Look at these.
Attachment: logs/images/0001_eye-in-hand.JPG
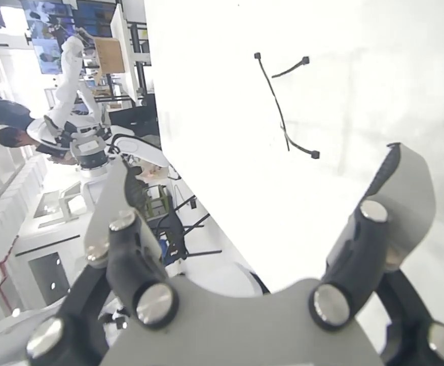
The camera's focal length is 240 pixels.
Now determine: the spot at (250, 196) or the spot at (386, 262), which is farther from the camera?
spot at (250, 196)

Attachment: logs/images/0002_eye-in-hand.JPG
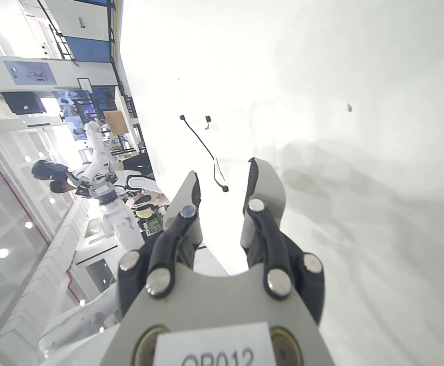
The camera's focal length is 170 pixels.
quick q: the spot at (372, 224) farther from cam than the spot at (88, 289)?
no

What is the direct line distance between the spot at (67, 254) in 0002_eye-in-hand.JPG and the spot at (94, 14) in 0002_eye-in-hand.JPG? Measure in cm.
574.6

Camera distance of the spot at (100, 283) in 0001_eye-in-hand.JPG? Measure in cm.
8.5

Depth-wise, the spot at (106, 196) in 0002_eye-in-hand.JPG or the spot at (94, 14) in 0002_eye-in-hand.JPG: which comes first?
spot at (106, 196) in 0002_eye-in-hand.JPG

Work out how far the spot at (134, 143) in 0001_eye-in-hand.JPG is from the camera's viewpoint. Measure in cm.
198.4

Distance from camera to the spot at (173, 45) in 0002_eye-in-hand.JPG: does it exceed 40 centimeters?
no

